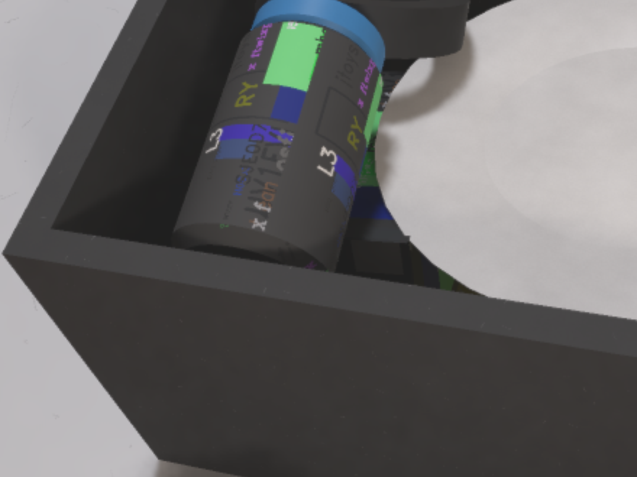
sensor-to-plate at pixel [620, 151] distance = 39.9 centimeters
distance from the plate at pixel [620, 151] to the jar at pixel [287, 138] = 16.4 centimeters
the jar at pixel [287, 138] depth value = 34.0 centimeters
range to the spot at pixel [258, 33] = 37.0 centimeters
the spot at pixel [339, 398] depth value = 36.6 centimeters
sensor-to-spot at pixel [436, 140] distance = 42.3 centimeters
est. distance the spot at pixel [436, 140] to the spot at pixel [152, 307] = 16.7 centimeters
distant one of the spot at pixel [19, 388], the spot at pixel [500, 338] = The spot at pixel [19, 388]
